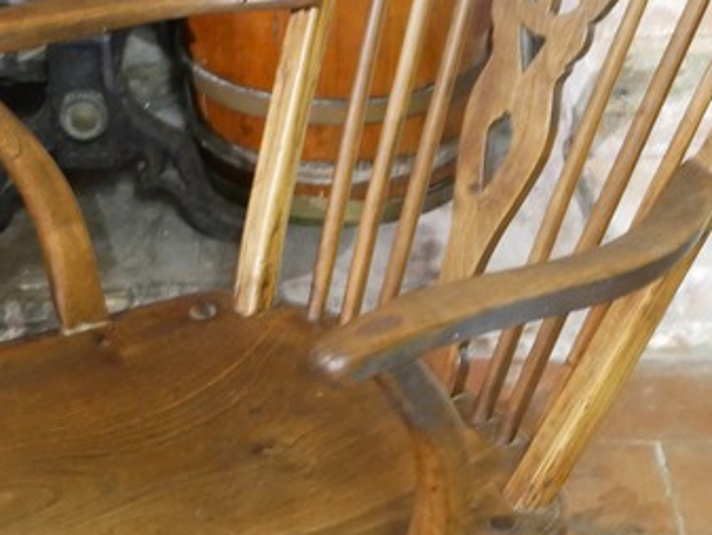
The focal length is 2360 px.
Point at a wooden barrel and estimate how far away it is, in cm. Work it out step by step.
Position in the image: (252, 79)
Edge pixels: (197, 115), (486, 47)
Span in pixels = sqrt((486 - 197)^2 + (115 - 47)^2) = 297 px
Actual span: about 31.7 cm
Distance = focal length * actual span / span in pixels = 2360 * 31.7 / 297 = 251.9 cm
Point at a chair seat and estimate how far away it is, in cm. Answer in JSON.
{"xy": [148, 512], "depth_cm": 164.9}
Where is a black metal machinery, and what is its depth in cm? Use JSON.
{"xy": [79, 100], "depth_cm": 259.3}
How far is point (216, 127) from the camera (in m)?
2.622
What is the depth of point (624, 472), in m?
2.324
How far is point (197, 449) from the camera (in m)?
1.707
